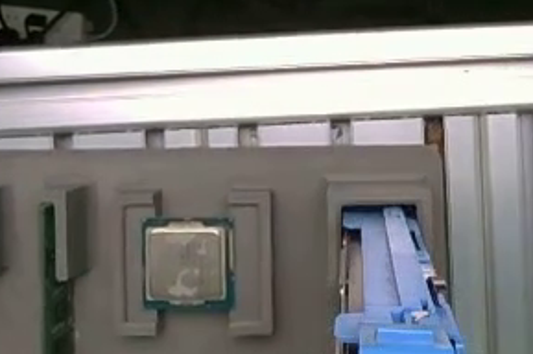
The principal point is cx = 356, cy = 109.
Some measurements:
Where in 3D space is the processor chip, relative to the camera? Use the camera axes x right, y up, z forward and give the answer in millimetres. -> (-68, -62, 295)
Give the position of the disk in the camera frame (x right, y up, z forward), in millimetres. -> (9, -41, 189)
